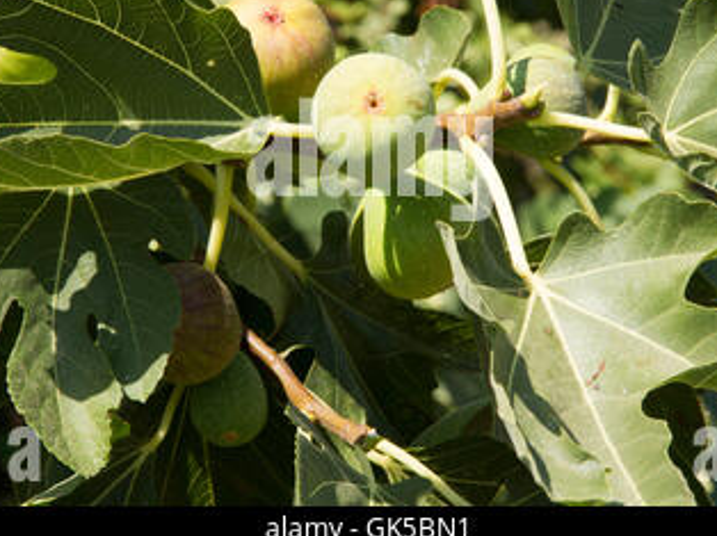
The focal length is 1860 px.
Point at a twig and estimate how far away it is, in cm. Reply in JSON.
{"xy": [252, 222], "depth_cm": 71.5}
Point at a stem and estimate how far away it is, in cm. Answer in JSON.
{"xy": [341, 423], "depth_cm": 64.1}
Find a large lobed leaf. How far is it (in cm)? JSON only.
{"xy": [629, 345], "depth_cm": 63.0}
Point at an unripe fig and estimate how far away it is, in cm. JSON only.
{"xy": [286, 44], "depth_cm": 66.7}
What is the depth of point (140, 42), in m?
0.637
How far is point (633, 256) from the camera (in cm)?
64.1
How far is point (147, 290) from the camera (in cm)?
64.3
